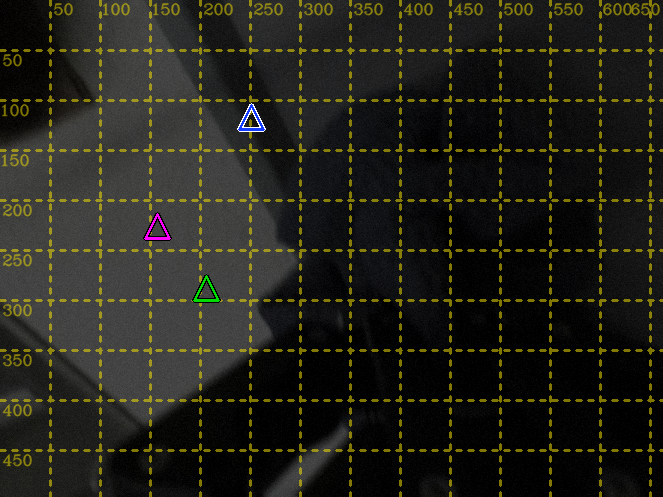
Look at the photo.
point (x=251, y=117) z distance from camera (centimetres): 19.0
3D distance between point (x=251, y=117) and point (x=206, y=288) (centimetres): 9.9
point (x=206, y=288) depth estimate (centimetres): 25.2
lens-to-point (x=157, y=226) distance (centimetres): 23.2
